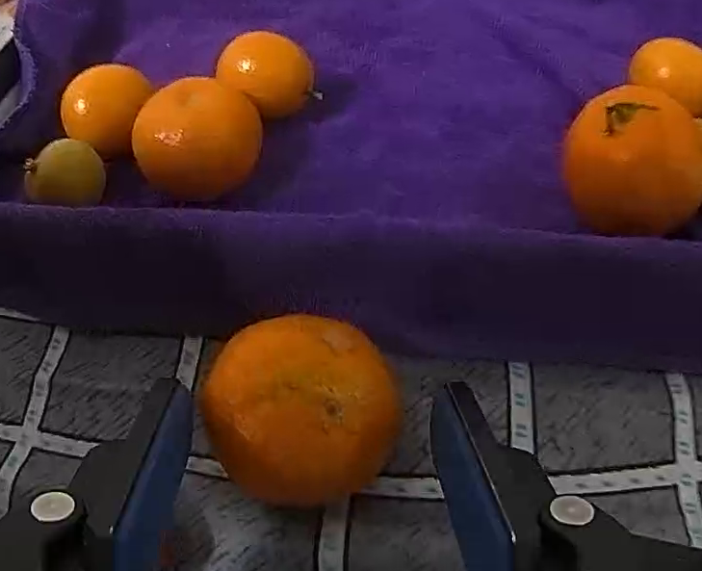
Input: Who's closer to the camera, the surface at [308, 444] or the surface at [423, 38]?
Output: The surface at [308, 444].
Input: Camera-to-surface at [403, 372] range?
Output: 0.146 m.
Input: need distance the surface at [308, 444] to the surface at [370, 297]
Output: 0.038 m.
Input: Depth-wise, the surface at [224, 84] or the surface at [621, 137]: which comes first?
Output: The surface at [621, 137].
